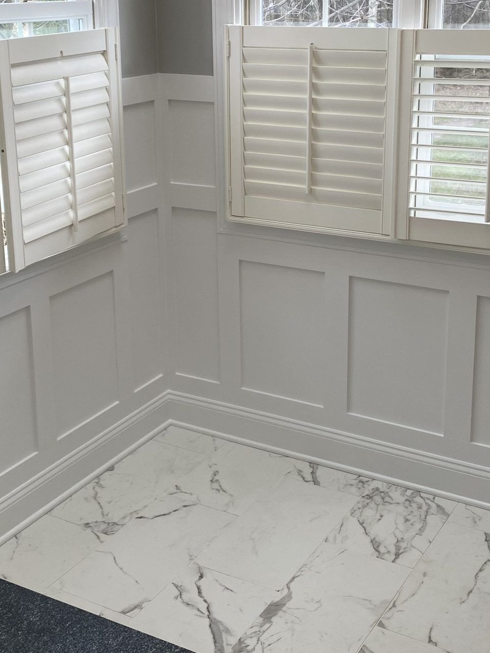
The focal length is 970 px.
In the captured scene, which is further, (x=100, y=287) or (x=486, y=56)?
(x=100, y=287)

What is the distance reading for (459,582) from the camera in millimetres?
2801

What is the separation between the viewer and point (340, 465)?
11.2 feet

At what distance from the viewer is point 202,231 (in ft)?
11.4

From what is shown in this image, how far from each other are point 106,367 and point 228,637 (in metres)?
1.11

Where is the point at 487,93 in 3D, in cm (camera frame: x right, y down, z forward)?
(70, -68, 275)

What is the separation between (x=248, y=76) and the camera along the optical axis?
10.3 ft

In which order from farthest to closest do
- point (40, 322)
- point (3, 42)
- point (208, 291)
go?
point (208, 291) > point (40, 322) > point (3, 42)

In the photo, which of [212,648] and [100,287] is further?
[100,287]

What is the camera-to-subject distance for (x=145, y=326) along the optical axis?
3.54m

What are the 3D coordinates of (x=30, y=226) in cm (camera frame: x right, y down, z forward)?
(-62, -29, 277)

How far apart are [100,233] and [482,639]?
1637 millimetres

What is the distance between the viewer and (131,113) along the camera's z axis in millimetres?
3249

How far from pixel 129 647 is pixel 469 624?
128cm

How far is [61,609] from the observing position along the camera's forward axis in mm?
1757

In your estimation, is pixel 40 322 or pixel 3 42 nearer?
pixel 3 42

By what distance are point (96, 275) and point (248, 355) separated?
0.65 meters

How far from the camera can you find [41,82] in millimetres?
2702

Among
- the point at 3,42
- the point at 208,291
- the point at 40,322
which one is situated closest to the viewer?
the point at 3,42

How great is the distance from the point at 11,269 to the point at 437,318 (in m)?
1.34

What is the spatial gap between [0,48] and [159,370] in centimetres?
149

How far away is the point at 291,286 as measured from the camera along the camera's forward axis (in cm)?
336

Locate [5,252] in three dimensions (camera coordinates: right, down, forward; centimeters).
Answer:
(-68, -21, 272)
